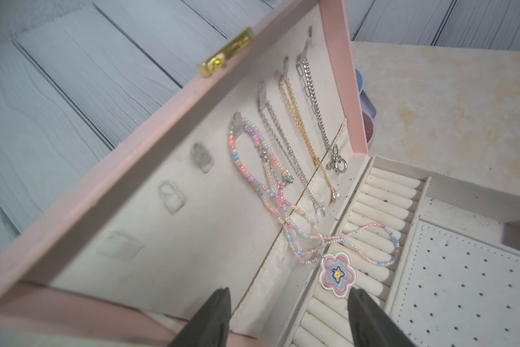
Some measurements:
Q1. teleop check: sideways distance from claw to the gold clasp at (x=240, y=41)?
A1. left 19 millimetres

Q2. Let me know the depth of the gold clasp.
A2. 87 millimetres

Q3. gripper cam: up or down to line up with the gold clasp?
A3. up

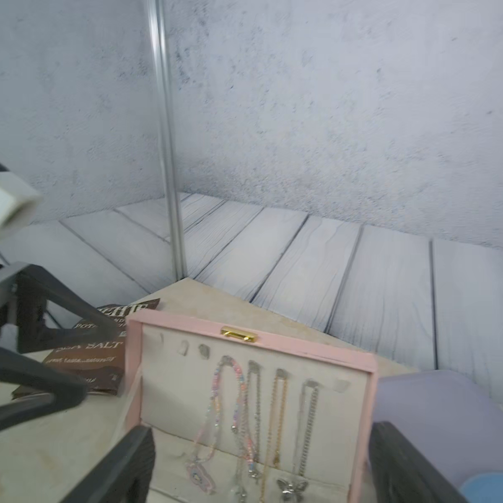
Q4. teleop check: sideways distance from claw to the jewelry box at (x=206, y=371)?
A4. left 54 millimetres

Q5. Let me know the depth of the gold clasp.
A5. 256 millimetres

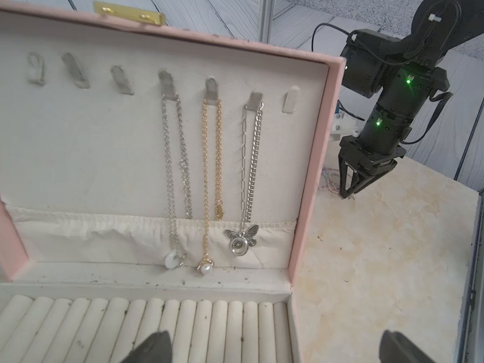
Q6. teleop check: sideways distance from claw to the jewelry box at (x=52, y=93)?
A6. left 125 millimetres

Q7. Let me know the depth of the gold clasp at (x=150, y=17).
A7. 116 millimetres

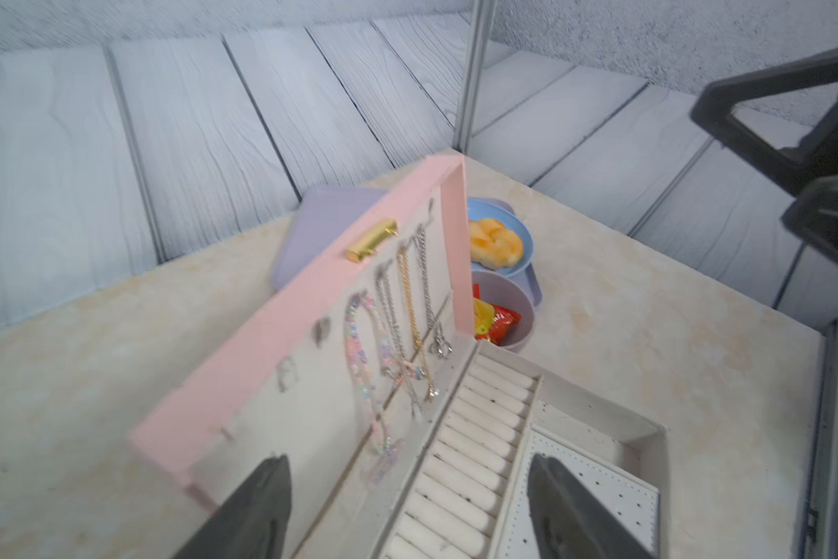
Q8. teleop check: sideways distance from claw to the gold clasp?
A8. left 16 millimetres

Q9. Let me know the depth of the gold clasp.
A9. 168 millimetres

